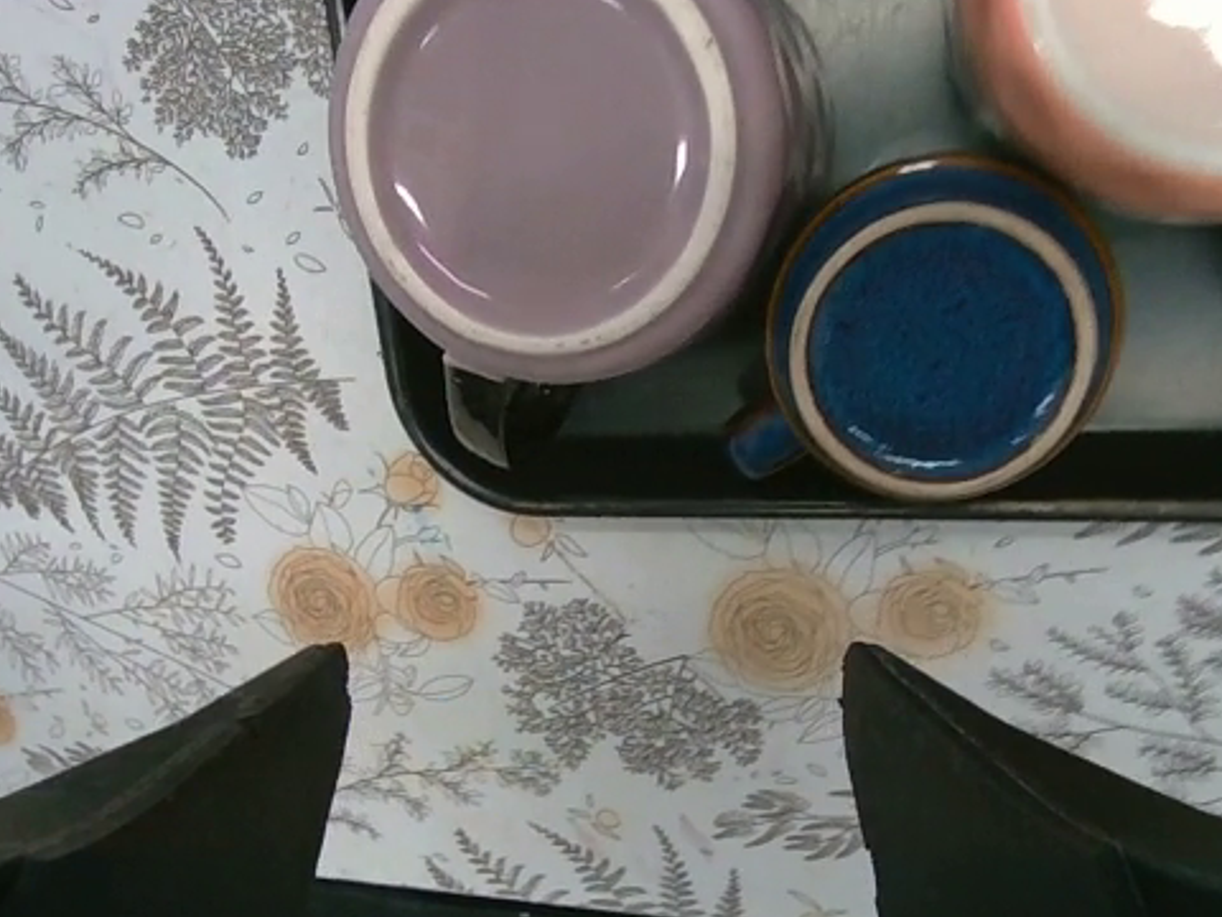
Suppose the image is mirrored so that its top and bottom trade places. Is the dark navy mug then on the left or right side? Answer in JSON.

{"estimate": "right"}

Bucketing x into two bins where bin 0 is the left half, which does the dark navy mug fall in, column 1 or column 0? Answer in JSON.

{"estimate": "column 1"}

